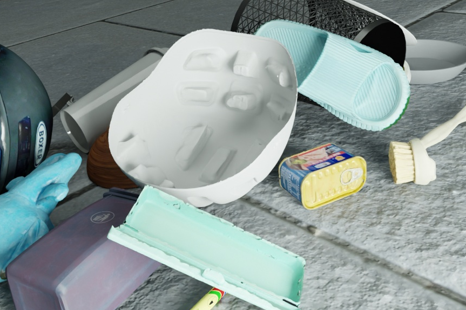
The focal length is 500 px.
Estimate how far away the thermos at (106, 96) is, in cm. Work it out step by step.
Edges: (167, 48), (81, 151)
Actual span parallel to the image plane ≈ 23.8 cm
Span in the image = √((167 − 81)² + (151 − 48)²) = 134 px
Depth = focal length × actual span ÷ span in the image = 500 × 23.8 ÷ 134 = 88.8 cm
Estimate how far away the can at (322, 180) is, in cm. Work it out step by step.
Edges: (283, 188), (363, 158)
Actual span parallel to the image plane ≈ 11.2 cm
Span in the image = √((363 − 283)² + (188 − 158)²) = 85 px
Depth = focal length × actual span ÷ span in the image = 500 × 11.2 ÷ 85 = 65.9 cm
